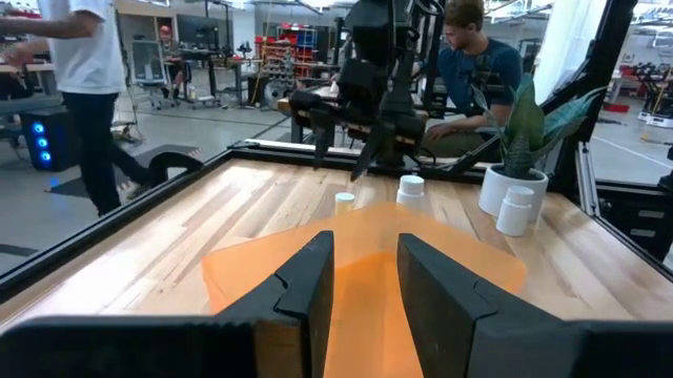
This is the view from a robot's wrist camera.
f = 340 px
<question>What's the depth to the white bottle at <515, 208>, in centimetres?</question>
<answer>Approximately 51.6 cm</answer>
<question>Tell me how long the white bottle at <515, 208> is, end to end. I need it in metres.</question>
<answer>Approximately 0.077 m</answer>
